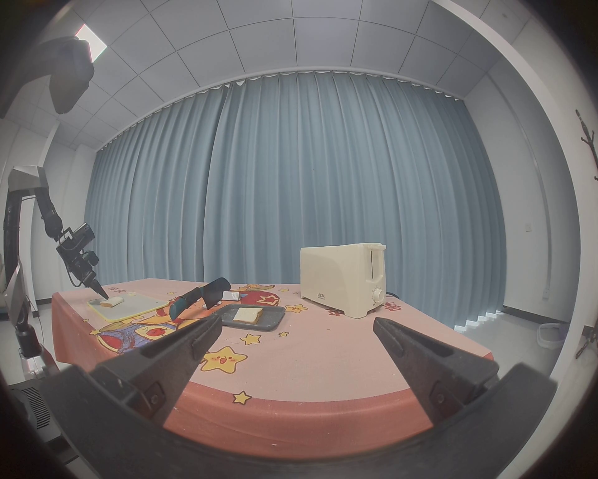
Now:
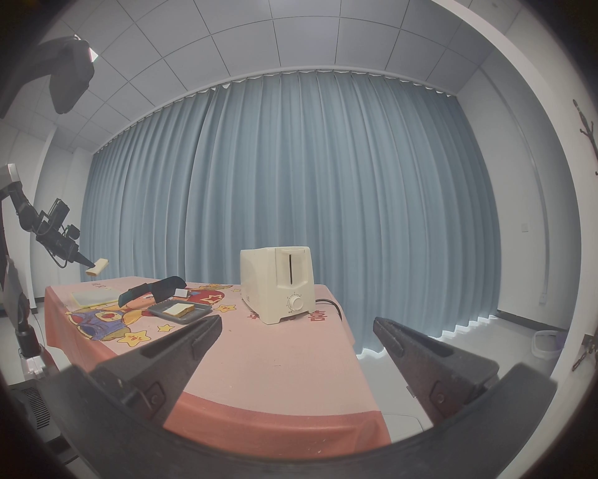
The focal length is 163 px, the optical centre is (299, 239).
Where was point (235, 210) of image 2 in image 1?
[257, 209]
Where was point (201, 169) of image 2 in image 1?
[218, 166]
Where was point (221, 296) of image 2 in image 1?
[275, 296]
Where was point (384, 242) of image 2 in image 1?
[404, 240]
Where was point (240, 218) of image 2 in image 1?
[263, 217]
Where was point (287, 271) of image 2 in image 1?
[369, 266]
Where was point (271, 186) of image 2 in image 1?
[294, 185]
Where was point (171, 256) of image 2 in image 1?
[187, 257]
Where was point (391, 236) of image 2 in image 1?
[410, 235]
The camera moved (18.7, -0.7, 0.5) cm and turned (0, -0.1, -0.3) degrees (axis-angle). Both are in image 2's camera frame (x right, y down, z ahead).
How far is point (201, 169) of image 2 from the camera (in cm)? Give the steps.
Match in image 1: (218, 166)
Lens distortion: too large to triangulate
Depth ≈ 127.5 cm
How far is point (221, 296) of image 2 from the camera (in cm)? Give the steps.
Match in image 1: (275, 296)
Lens distortion: too large to triangulate
Depth ≈ 51.3 cm
